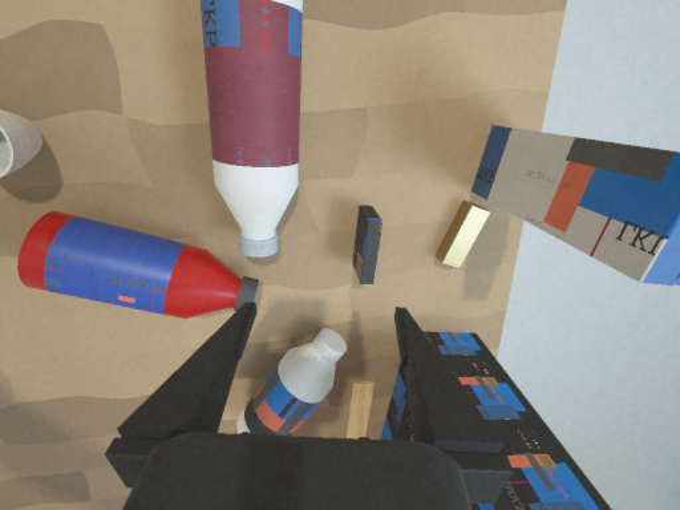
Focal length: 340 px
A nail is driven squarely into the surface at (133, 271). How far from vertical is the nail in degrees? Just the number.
29
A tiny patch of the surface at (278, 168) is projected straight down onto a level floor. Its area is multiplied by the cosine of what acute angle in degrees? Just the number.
34
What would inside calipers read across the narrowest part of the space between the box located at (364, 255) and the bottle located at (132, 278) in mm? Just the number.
83
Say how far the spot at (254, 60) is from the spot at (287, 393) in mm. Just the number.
263
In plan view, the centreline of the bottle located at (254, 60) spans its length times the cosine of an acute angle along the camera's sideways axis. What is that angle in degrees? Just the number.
86
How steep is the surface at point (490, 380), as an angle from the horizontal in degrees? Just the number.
90
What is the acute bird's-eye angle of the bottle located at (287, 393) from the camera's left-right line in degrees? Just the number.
55
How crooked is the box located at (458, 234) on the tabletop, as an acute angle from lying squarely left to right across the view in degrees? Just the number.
70
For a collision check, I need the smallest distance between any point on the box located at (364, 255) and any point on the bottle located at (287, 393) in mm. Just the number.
67
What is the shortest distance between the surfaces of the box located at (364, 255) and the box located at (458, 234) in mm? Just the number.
67
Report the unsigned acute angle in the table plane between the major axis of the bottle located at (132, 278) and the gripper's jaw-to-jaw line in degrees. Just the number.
19
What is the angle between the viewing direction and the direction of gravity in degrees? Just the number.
26
